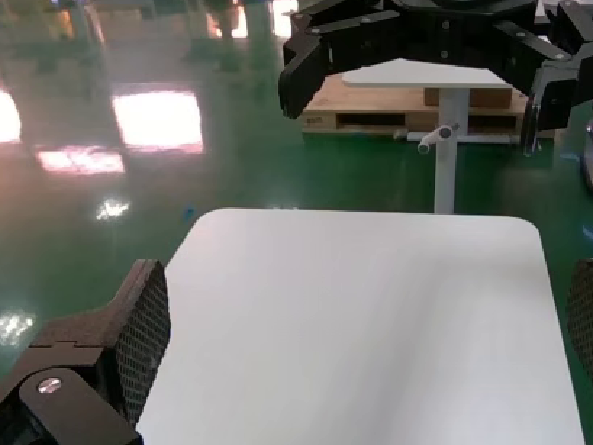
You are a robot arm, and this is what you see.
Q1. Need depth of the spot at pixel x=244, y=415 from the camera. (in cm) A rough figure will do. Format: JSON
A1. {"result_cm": 71}

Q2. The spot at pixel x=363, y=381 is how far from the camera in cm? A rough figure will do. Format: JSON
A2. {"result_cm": 75}

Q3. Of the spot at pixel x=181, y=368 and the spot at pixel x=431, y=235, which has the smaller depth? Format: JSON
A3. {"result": "spot at pixel x=181, y=368"}

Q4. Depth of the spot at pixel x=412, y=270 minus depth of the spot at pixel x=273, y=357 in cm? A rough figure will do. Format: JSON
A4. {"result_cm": 16}

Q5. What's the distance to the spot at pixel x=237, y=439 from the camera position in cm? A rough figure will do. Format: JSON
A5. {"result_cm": 68}

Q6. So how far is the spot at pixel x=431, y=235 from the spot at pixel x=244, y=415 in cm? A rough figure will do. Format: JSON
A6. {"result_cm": 46}

